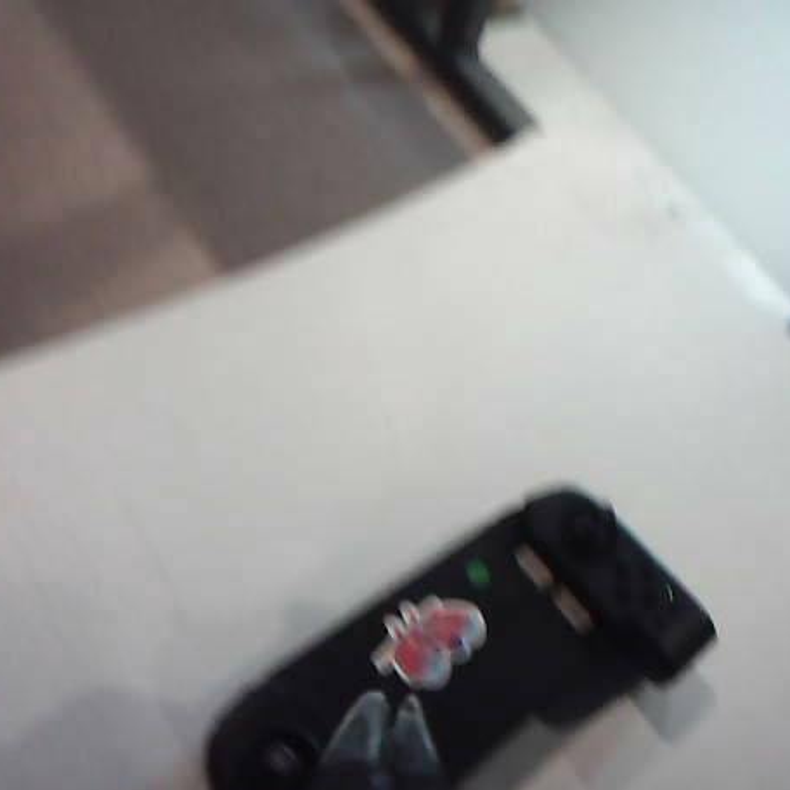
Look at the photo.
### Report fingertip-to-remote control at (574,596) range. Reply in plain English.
The remote control at (574,596) is 28.6 cm away.

